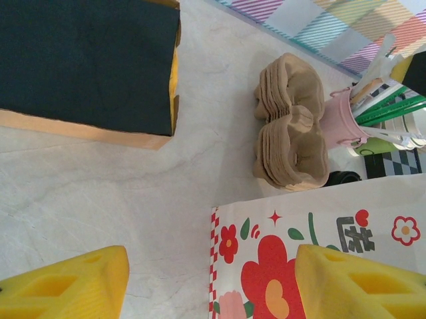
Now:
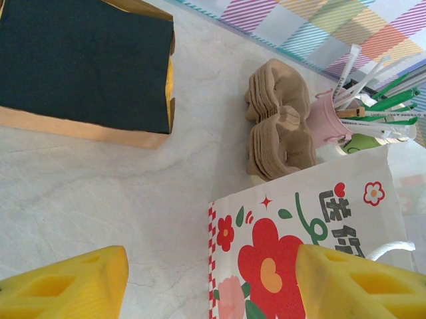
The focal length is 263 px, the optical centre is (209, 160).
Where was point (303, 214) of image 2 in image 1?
[317, 239]
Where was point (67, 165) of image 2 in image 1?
[61, 167]
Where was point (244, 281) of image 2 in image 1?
[247, 299]
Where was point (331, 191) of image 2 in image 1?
[352, 218]
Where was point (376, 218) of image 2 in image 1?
[407, 260]
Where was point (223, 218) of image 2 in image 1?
[227, 227]
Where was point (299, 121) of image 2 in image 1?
[312, 123]
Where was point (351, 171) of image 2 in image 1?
[377, 199]
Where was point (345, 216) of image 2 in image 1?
[367, 249]
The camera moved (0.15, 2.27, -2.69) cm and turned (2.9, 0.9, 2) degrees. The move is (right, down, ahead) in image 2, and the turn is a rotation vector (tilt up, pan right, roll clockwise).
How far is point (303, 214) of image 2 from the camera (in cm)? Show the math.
In image 1: (317, 239)
Lens distortion: small
Without the rotation = (317, 239) rotated by (-2.9, -0.9, -2) degrees = (317, 249)
Parallax in y = 249 - 214 = 35 px
Pixels from centre = 249 - 160 = 89 px
Depth = (focal length * move down - pixels from centre * move ahead) / parallax = (263 * 2.27 - 89 * (-2.69)) / 35 = (597.01 - (-239.41)) / 35 = 836.42 / 35 = 23.9 cm
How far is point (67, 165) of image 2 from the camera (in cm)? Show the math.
In image 1: (61, 167)
Lens distortion: small
Without the rotation = (61, 167) rotated by (-2.9, -0.9, -2) degrees = (56, 186)
Parallax in y = 186 - 165 = 21 px
Pixels from centre = 186 - 160 = 26 px
Depth = (focal length * move down - pixels from centre * move ahead) / parallax = (263 * 2.27 - 26 * (-2.69)) / 21 = (597.01 - (-69.94)) / 21 = 666.95 / 21 = 31.8 cm
